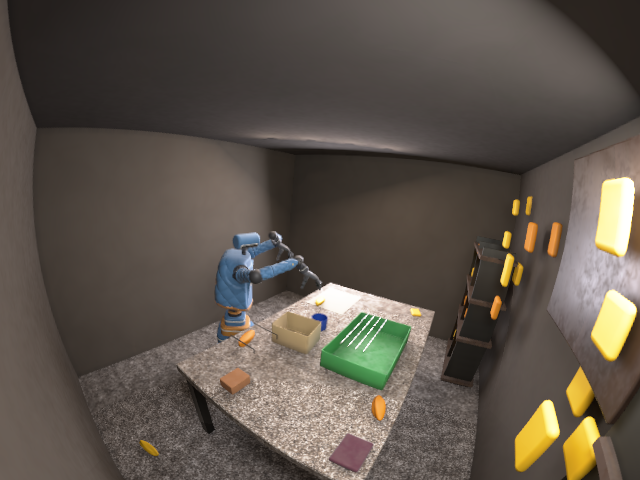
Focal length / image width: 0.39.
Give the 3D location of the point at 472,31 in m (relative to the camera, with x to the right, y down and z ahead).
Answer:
(0.386, -0.528, 0.385)

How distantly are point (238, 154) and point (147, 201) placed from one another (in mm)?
1251

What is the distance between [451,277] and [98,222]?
3775mm

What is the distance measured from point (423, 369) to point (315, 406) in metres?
1.788

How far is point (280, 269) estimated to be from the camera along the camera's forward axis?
151.4cm

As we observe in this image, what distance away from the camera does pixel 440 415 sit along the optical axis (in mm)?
1642

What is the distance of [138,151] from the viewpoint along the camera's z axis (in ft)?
5.682

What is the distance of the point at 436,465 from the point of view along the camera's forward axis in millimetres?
1140

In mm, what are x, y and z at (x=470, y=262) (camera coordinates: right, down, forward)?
(1808, 270, 2606)

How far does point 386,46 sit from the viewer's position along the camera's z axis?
1.886 feet

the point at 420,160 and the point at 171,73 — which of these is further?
the point at 420,160

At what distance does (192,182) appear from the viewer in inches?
91.61

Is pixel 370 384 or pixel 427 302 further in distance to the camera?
pixel 427 302

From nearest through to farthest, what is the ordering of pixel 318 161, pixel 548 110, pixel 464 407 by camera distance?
pixel 548 110, pixel 464 407, pixel 318 161

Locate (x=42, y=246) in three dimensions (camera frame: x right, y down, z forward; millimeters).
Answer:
(-2205, 52, 1079)

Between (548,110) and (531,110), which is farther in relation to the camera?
(531,110)

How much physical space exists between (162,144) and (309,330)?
212.9 centimetres

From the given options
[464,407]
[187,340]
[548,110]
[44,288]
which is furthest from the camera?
[187,340]

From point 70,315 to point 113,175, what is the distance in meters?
1.314

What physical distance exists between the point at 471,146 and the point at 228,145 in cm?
248.7

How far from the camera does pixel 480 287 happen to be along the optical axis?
1846 mm

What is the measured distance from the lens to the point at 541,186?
1.437 metres

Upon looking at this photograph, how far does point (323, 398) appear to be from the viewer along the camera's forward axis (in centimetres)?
113.3
